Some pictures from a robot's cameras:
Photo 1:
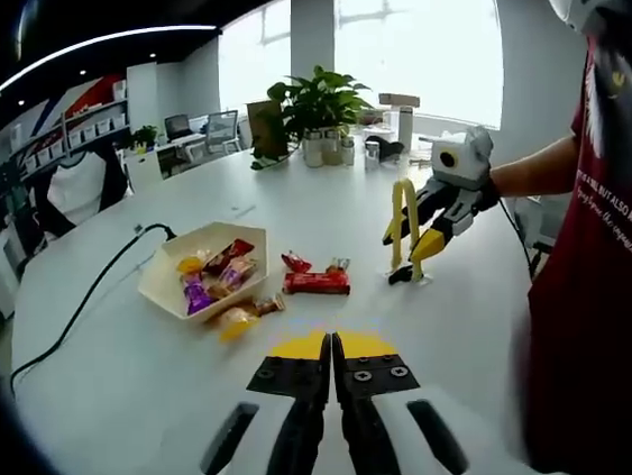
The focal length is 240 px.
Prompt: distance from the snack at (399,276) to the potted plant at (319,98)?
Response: around 68.7 cm

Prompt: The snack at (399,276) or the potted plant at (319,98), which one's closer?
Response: the snack

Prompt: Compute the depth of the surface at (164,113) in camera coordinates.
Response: around 354.4 cm

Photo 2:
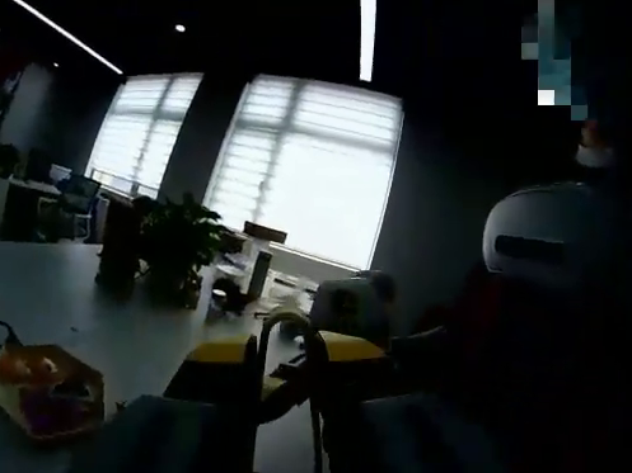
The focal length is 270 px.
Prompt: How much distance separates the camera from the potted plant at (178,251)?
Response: around 80.1 cm

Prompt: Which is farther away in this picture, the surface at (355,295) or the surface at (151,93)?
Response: the surface at (151,93)

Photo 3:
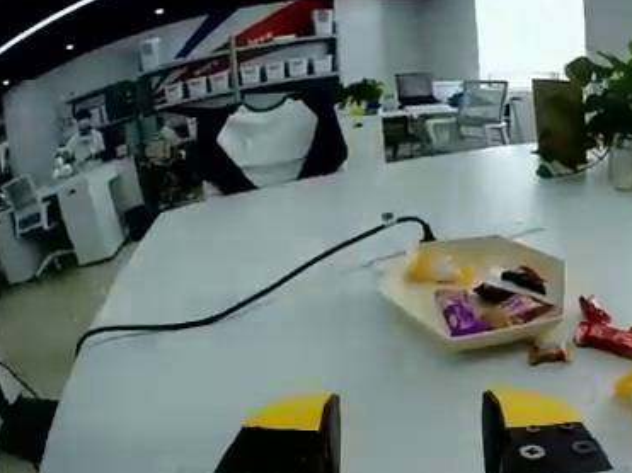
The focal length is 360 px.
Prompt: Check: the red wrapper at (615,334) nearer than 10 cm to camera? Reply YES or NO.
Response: NO

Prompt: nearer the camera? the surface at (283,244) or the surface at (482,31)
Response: the surface at (283,244)

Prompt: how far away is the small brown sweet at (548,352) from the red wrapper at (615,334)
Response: around 7.4 cm

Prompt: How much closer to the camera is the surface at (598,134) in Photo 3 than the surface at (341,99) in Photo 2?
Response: 183.7 cm

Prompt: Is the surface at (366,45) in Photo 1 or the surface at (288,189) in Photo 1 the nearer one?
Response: the surface at (288,189) in Photo 1

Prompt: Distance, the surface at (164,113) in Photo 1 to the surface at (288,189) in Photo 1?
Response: around 481.7 cm

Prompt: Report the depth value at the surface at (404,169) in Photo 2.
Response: around 230.2 cm

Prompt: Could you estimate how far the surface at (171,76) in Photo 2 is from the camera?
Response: around 269.6 cm

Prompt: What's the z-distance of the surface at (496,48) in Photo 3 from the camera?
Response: around 315.7 cm

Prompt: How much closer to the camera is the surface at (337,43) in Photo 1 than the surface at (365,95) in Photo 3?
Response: 108.6 cm

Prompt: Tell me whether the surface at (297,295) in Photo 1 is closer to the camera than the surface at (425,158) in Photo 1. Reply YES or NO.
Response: YES

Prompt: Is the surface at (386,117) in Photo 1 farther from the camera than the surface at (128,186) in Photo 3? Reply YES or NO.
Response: NO

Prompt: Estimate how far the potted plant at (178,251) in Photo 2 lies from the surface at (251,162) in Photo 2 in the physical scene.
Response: around 193.6 cm

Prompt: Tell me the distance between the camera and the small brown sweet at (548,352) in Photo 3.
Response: around 25.8 cm

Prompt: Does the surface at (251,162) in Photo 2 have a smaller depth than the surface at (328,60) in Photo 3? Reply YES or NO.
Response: YES

